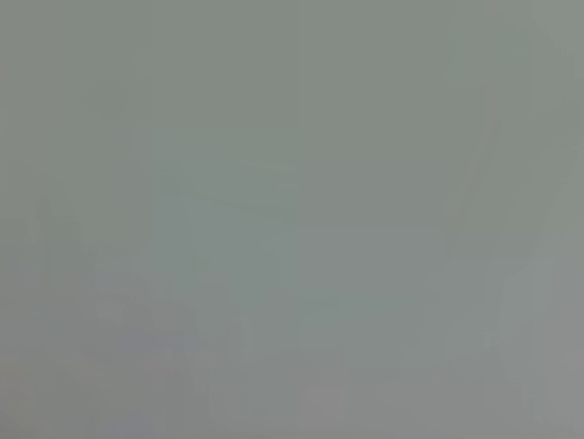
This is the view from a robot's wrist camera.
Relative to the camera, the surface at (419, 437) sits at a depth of 345 mm.
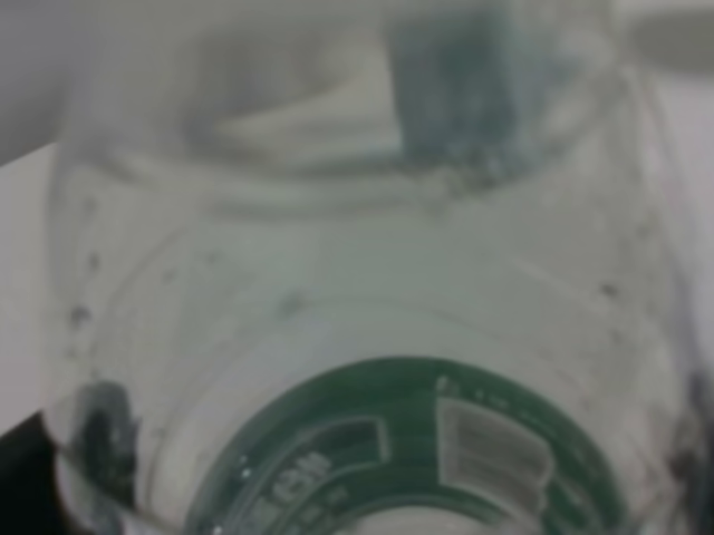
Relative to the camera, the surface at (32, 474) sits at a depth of 91 mm.
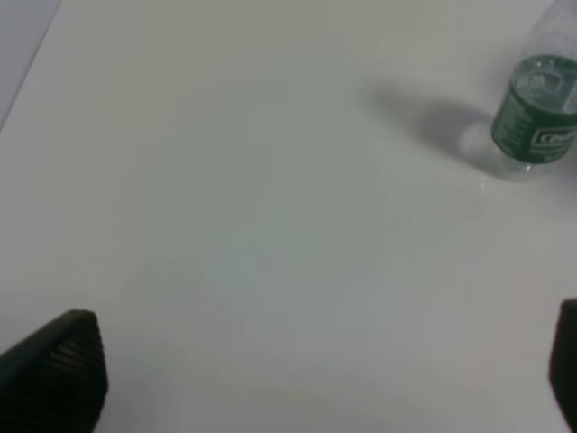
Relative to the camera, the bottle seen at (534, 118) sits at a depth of 351 mm.
